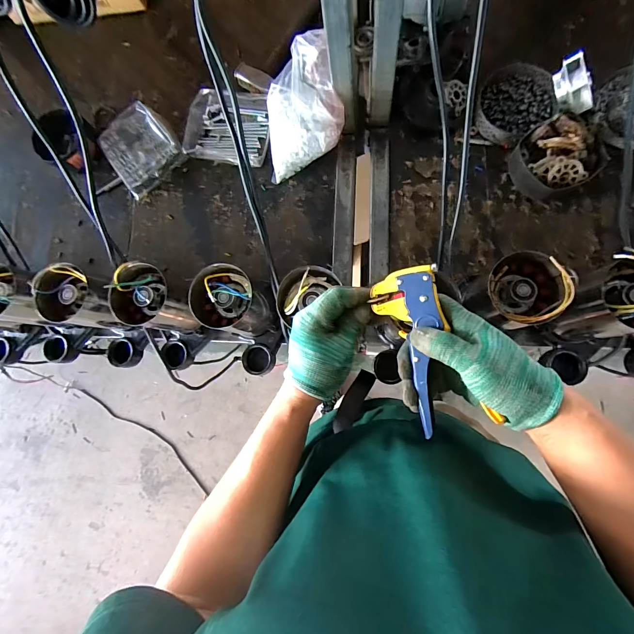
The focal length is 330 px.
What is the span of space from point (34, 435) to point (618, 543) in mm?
1950

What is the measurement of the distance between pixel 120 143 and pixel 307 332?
68.1 cm

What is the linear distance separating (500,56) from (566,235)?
0.35 m

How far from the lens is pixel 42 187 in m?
0.81

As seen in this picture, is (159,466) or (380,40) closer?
(380,40)

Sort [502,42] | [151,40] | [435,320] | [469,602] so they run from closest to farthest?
[469,602] → [435,320] → [502,42] → [151,40]

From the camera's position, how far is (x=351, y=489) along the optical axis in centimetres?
29.9

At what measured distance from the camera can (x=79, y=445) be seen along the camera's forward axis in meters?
1.45

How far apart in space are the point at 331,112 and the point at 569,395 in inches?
21.32

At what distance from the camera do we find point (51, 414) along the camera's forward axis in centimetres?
151.9

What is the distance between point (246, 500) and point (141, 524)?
4.549ft

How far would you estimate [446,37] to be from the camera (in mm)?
597

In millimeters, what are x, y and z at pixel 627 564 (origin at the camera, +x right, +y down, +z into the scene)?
(246, 196, 261)

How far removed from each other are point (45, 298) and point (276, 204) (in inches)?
16.45

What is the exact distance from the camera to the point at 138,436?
1.43 metres

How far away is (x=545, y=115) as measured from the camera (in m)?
0.58

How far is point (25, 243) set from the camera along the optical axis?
0.70 meters

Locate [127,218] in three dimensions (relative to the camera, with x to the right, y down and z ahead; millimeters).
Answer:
(-406, -211, 708)

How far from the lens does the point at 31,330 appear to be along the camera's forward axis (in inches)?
26.18

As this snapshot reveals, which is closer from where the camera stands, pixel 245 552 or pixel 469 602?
pixel 469 602

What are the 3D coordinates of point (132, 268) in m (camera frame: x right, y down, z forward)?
(-0.277, -0.072, 0.495)

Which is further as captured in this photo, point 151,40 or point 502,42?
point 151,40

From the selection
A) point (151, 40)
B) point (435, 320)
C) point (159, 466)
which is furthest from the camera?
point (159, 466)
